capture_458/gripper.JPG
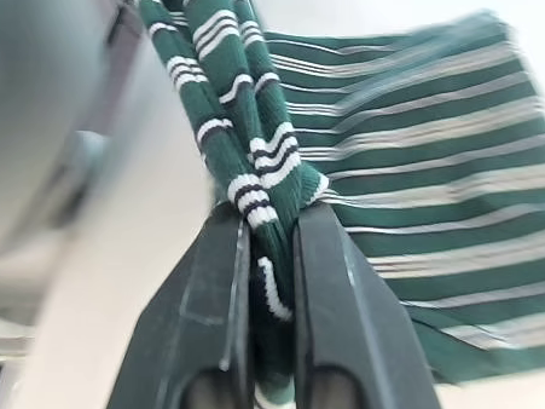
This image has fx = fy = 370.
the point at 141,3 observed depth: 99 millimeters
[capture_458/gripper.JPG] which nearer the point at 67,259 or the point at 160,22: The point at 160,22
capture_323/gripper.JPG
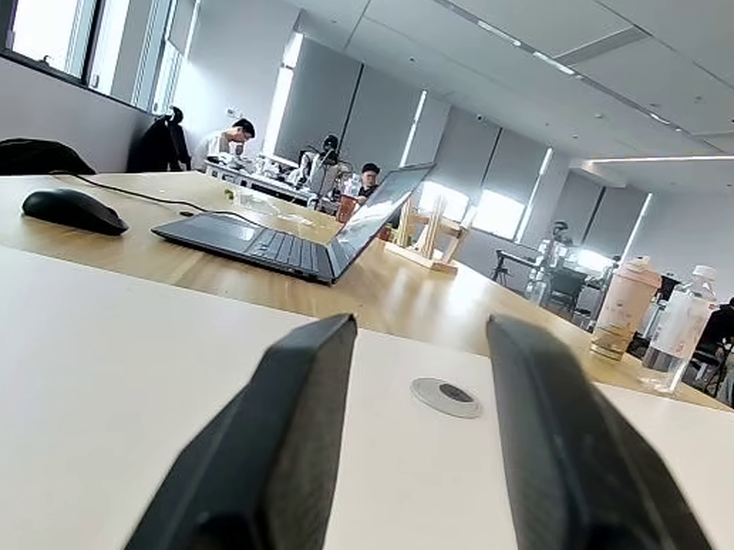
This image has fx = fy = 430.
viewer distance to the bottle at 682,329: 618 millimeters
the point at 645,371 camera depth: 651 millimeters
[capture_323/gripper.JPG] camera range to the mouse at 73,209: 509 millimeters
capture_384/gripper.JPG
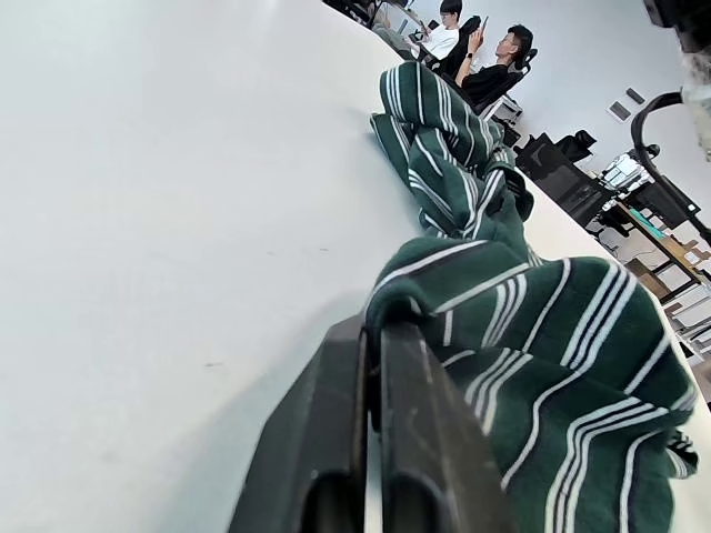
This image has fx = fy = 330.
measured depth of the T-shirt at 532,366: 127 millimeters
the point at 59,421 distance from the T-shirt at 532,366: 139 millimeters
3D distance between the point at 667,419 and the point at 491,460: 134 millimeters
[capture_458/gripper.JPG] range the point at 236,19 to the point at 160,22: 20 millimeters
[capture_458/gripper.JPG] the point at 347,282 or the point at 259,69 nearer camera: The point at 347,282
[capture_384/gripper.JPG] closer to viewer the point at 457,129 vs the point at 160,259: The point at 160,259
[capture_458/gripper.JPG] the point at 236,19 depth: 96 millimeters
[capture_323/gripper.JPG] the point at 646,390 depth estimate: 621 millimeters
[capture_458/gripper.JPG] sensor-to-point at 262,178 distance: 76 millimeters
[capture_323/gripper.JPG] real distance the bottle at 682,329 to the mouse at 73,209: 825 millimeters
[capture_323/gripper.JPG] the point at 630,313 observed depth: 735 millimeters
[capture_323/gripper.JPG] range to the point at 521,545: 70 millimeters
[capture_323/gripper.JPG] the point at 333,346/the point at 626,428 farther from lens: The point at 333,346
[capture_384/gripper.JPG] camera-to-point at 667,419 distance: 139 millimeters
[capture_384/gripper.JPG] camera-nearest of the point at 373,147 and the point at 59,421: The point at 59,421
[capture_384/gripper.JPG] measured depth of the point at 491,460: 59 millimeters
